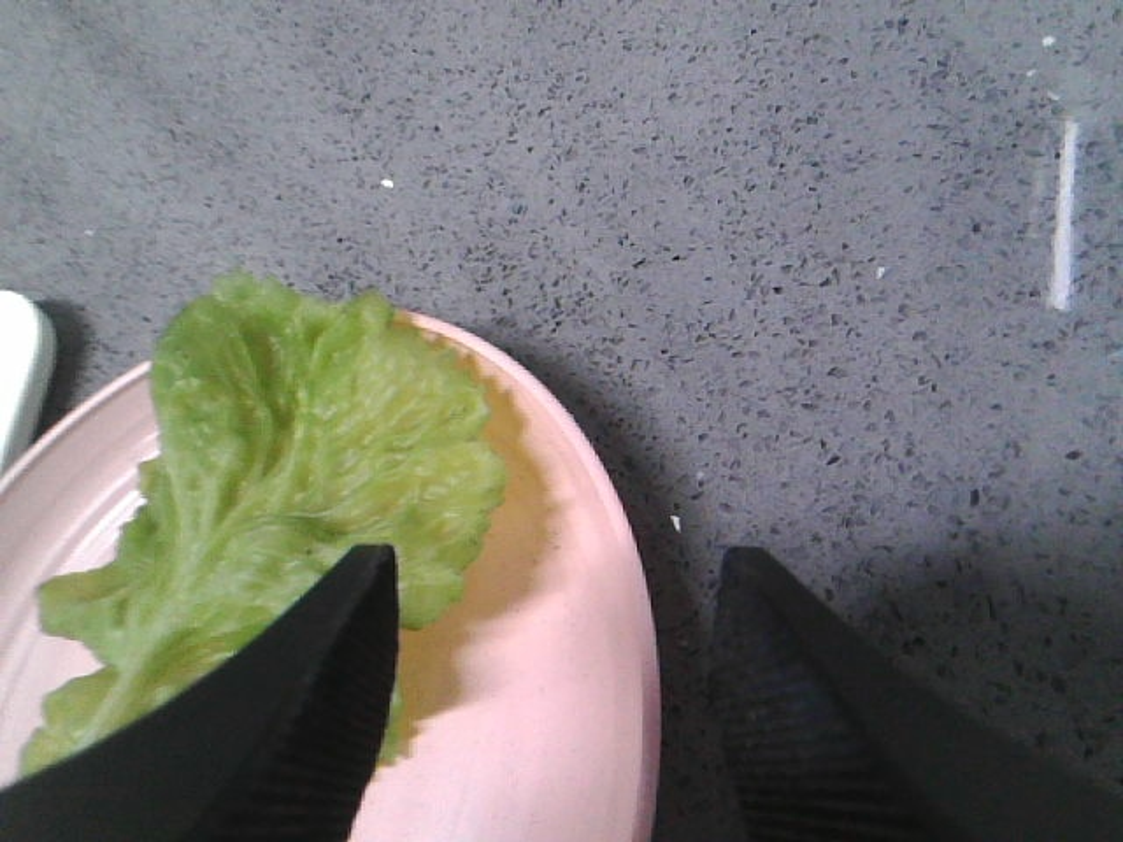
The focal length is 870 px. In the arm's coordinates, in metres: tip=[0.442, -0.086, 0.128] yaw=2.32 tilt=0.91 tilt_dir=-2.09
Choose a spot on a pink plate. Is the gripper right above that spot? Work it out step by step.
Pink plate: at (532, 685)
Where the gripper would land: (657, 676)
Offset right in the picture ≈ -0.028 m
Offset up in the picture ≈ 0.002 m
Picture right, in the arm's axes = (cos(yaw), sin(yaw)) = (cos(2.32), sin(2.32)) = (-0.681, 0.732)
Picture up, in the arm's axes = (-sin(yaw), cos(yaw)) = (-0.732, -0.681)
Move = offset right * picture right + offset up * picture up = -0.028 * (-0.681, 0.732) + 0.002 * (-0.732, -0.681) = (0.018, -0.022) m
Target = tip + move = (0.442, -0.086) + (0.018, -0.022) = (0.460, -0.108) m
Distance to move = sqrt(0.018^2 + (-0.022)^2) = 0.028 m
Lined up (within 0.02 m)? 0.028 >= 0.02, so no
